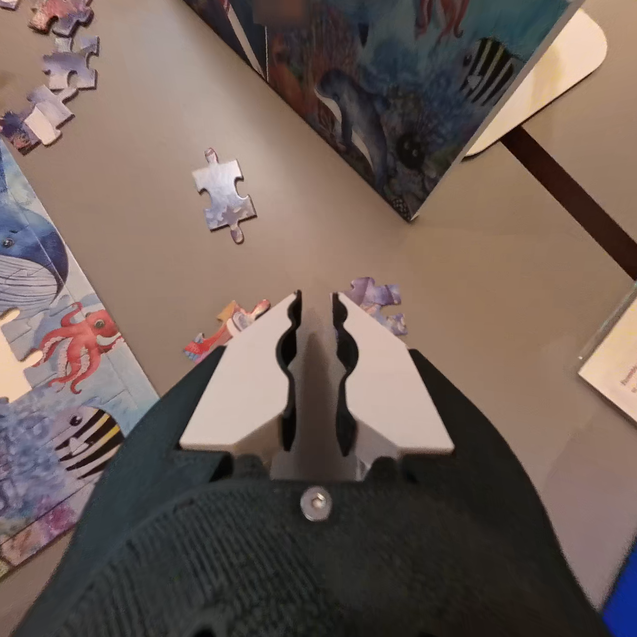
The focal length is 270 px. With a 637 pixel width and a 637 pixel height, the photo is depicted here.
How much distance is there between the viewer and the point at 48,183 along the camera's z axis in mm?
190

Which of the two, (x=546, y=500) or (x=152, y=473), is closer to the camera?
(x=152, y=473)

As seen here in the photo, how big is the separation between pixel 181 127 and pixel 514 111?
0.244m

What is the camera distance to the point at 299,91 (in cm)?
18.4

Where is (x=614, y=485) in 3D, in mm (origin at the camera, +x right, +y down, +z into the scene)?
(177, 100, 160)

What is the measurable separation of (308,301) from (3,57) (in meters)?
0.305

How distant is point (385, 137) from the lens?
0.156m

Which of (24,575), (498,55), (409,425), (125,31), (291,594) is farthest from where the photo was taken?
(125,31)

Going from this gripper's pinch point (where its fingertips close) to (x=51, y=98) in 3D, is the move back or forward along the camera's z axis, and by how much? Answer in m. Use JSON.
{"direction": "forward", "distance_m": 0.047}

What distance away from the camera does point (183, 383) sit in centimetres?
8.0

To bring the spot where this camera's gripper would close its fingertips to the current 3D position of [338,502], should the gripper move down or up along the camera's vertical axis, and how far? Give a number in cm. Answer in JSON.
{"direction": "down", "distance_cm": 4.9}

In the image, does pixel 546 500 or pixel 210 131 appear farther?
pixel 210 131

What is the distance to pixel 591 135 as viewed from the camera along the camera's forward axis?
0.195m

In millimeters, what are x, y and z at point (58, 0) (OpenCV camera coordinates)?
(-206, -252, 212)

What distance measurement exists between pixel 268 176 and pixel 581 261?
0.734 ft

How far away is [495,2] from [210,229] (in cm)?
17.1

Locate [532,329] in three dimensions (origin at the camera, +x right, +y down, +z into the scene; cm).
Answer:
(14.0, 0.7, 17.5)

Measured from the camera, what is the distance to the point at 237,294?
0.179 meters

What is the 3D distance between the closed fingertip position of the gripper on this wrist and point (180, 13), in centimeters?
26.0

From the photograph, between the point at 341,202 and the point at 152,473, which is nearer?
the point at 152,473

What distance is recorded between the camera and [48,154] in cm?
19.4

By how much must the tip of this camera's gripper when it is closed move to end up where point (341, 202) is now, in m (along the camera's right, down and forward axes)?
(0.016, -0.068, 0.036)

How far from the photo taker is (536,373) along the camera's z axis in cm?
17.0

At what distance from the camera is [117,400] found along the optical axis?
168mm

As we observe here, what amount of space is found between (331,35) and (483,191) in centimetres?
13.4

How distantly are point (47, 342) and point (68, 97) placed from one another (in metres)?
0.183

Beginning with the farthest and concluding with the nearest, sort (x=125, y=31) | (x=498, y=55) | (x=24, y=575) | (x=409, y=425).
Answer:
1. (x=125, y=31)
2. (x=24, y=575)
3. (x=498, y=55)
4. (x=409, y=425)
